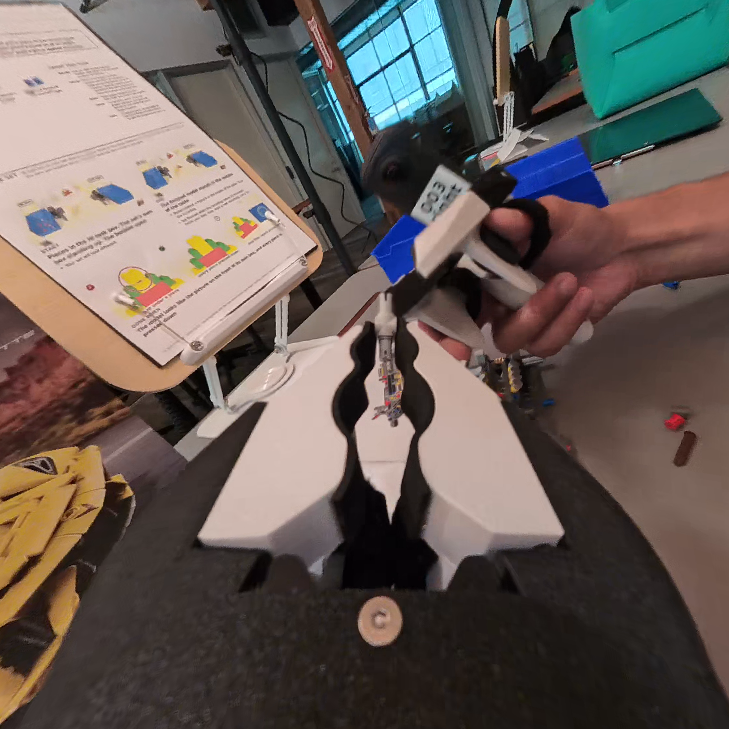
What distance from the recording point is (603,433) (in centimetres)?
23.5

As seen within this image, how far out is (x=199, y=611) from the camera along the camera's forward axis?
55mm

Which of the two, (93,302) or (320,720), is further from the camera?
(93,302)

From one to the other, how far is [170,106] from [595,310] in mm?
592

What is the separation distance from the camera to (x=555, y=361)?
0.32 meters

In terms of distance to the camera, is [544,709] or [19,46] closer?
[544,709]

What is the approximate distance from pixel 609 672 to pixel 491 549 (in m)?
0.02

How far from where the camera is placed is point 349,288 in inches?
31.76

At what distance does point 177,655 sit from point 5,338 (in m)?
0.34

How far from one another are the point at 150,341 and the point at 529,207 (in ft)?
1.22

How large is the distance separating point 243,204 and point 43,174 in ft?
0.66

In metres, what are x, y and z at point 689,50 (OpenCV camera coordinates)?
(0.812, -0.782, 0.856)

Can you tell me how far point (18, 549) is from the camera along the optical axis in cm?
25.9

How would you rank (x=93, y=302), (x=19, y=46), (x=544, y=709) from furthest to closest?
(x=19, y=46) → (x=93, y=302) → (x=544, y=709)

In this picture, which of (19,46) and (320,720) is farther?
(19,46)

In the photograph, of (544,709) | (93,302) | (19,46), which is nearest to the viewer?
(544,709)

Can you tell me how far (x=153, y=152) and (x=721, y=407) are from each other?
0.62 m

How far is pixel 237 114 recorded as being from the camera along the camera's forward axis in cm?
449.9

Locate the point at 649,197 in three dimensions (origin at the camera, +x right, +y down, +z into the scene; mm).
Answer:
(208, -121, 250)

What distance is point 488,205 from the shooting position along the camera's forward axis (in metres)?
0.18

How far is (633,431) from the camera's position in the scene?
0.740 feet

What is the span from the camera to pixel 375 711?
4.1 cm

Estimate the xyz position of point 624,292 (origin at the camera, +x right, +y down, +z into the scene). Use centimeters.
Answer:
(18.9, -5.2, 24.9)
